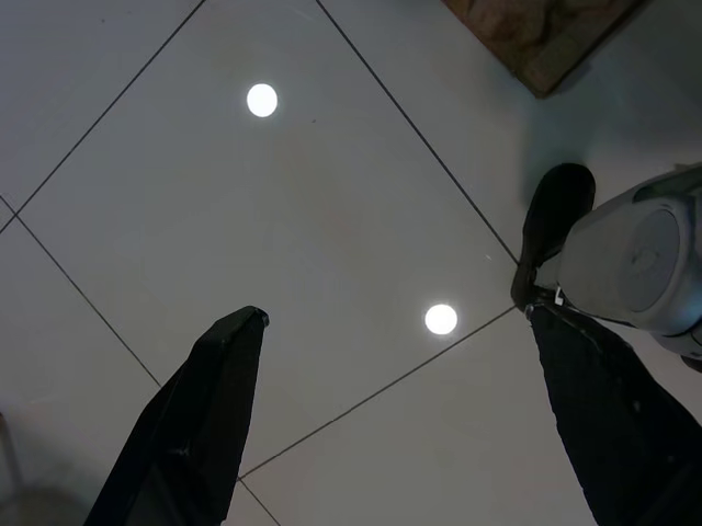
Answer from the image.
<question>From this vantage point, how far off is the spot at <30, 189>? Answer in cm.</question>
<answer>71.9 centimeters</answer>
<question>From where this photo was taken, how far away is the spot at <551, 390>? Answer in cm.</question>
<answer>10.0 centimeters</answer>
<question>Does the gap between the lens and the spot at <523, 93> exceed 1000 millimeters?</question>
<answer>no</answer>
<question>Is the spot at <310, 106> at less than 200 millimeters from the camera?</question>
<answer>no</answer>
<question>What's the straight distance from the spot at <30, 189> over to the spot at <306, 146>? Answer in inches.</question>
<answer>18.9 inches</answer>
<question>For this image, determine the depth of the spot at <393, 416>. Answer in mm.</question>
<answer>676 millimeters</answer>
